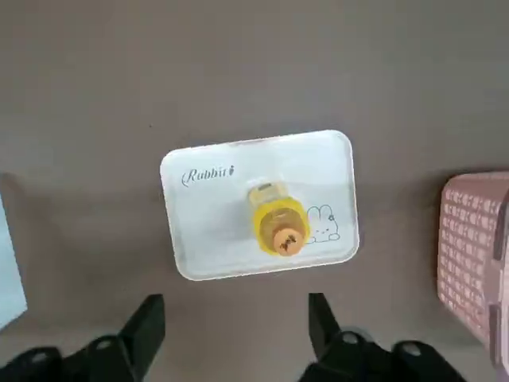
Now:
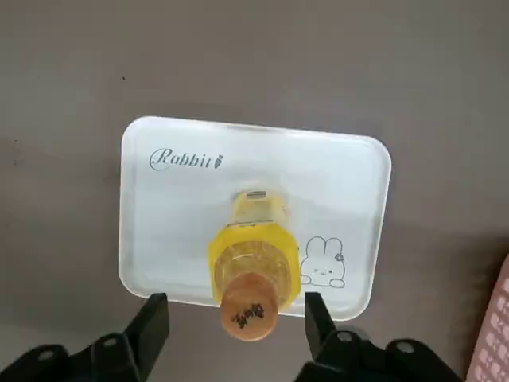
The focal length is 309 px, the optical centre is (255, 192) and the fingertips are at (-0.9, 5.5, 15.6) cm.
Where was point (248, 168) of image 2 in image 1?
[253, 170]
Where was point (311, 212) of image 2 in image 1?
[304, 191]
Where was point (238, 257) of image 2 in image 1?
[273, 218]
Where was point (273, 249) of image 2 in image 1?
[292, 211]
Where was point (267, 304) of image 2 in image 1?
[298, 234]
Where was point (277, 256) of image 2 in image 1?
[296, 214]
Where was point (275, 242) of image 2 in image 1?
[292, 207]
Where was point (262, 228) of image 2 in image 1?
[282, 201]
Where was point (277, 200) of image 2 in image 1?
[280, 187]
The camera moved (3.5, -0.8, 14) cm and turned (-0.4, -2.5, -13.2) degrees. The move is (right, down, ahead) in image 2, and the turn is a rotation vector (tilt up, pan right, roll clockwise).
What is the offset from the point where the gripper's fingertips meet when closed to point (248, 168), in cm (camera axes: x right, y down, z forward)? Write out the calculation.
In image 1: (253, 170)
Lens distortion: small
With the camera's turn undone = (253, 170) rotated by (0.4, 2.5, 13.2) degrees = (272, 169)
Parallax in x = 272 − 248 = 24 px
Pixels from centre = 272 − 255 = 17 px
Depth = (focal length × move right − pixels from centre × move ahead) / parallax = (309 × 3.5 − 17 × 14) / 24 = (1081.5 − 238) / 24 = 843.5 / 24 = 35.1 cm
Right of the camera = (x − centre x) × depth / focal length = (248 − 255) × 35.1 / 309 = -0.8 cm
Down from the camera = (y − centre y) × depth / focal length = (168 − 192) × 35.1 / 309 = -2.7 cm
Offset = (right, down, depth) − fingertips = (-0.8, -2.7, 35.1) − (-0.9, 5.5, 15.6) = (0.1, -8.2, 19.5) cm
If I closed now, would that point be between the fingertips? no
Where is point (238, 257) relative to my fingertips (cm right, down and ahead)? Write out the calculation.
In image 1: (273, 218)
Lens distortion: small
With the camera's turn undone = (273, 218) rotated by (0.4, 2.5, 13.2) degrees = (280, 221)
Parallax in x = 280 − 238 = 42 px
Pixels from centre = 280 − 255 = 25 px
Depth = (focal length × move right − pixels from centre × move ahead) / parallax = (309 × 3.5 − 25 × 14) / 42 = (1081.5 − 350) / 42 = 731.5 / 42 = 17.4 cm
Right of the camera = (x − centre x) × depth / focal length = (238 − 255) × 17.4 / 309 = -1.0 cm
Down from the camera = (y − centre y) × depth / focal length = (257 − 192) × 17.4 / 309 = 3.7 cm
Offset = (right, down, depth) − fingertips = (-1.0, 3.7, 17.4) − (-0.9, 5.5, 15.6) = (-0.1, -1.8, 1.8) cm
If I closed now, would that point be between the fingertips? no
